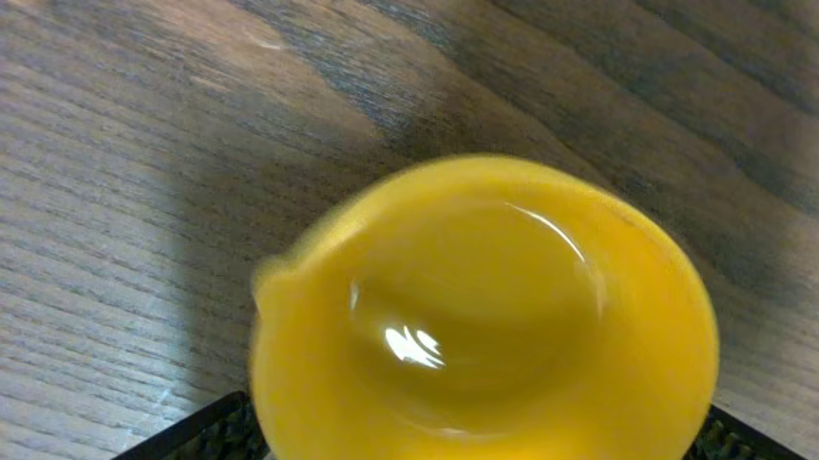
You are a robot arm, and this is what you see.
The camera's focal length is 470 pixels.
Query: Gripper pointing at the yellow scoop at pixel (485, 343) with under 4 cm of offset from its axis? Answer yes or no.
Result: Yes.
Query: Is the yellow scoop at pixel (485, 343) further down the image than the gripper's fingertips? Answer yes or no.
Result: No.
